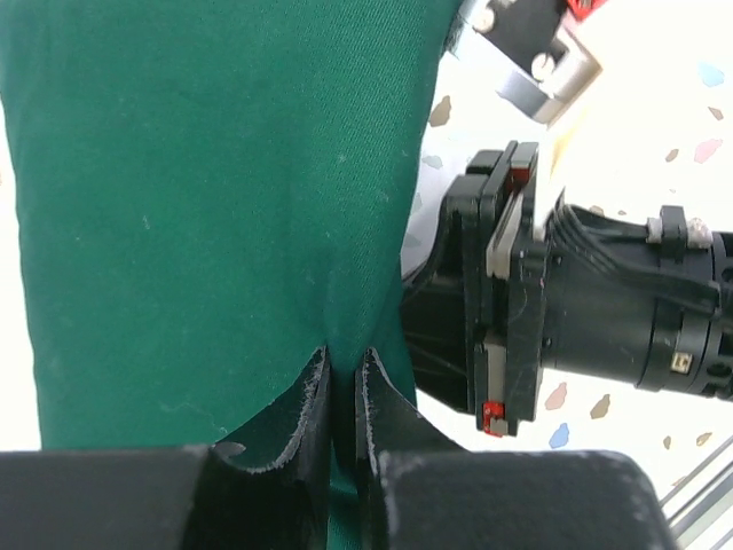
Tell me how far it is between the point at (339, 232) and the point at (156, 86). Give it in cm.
8.5
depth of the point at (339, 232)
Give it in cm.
12.9
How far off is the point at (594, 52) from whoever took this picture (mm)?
109
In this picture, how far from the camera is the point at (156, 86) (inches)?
5.9
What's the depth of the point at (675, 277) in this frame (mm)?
131
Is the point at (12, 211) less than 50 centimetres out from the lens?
Yes
